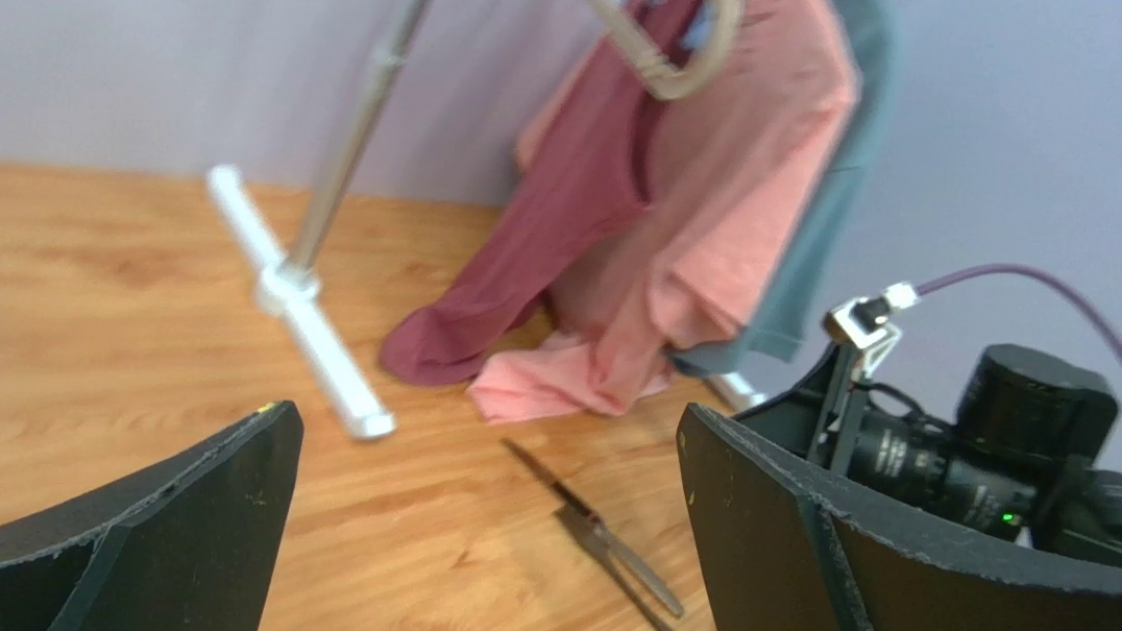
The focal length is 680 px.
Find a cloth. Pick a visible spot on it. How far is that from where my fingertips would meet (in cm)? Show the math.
Where the fingertips would meet: at (488, 421), depth ≈ 14.9 cm
Cloth: at (661, 288), depth ≈ 59.1 cm
Forward = object depth - fingertip depth = 59.1 - 14.9 = 44.2 cm
Right of the fingertips ≈ 14.8 cm
Down from the fingertips ≈ -6.0 cm
Total distance = √(forward² + right² + down²) = √(44.2² + 14.8² + (-6.0)²) = 47.0 cm
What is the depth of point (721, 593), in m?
0.121
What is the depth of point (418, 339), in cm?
65.4
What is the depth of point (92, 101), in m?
0.624
